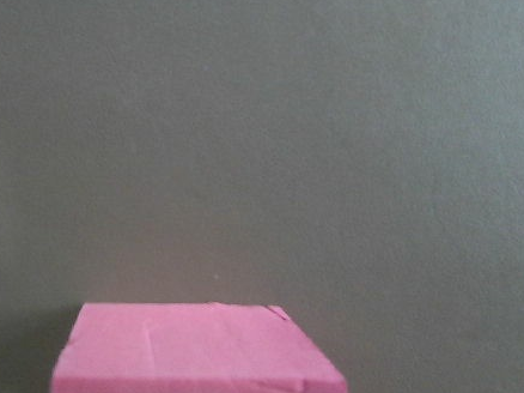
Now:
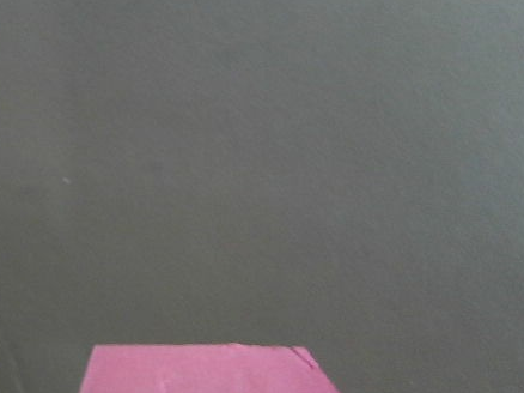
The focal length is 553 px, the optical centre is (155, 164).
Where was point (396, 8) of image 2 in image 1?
out of view
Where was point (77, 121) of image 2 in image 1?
out of view
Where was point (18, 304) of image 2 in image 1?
out of view
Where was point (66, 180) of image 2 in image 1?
out of view
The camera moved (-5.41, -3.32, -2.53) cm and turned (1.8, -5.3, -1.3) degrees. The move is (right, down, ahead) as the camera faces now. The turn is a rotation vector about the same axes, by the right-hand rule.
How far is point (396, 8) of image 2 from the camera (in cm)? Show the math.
Match in image 1: out of view, so can't triangulate
Depth by eye ≈ 20.2 cm
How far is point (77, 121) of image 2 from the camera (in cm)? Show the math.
Match in image 1: out of view, so can't triangulate
Depth by eye ≈ 20.8 cm
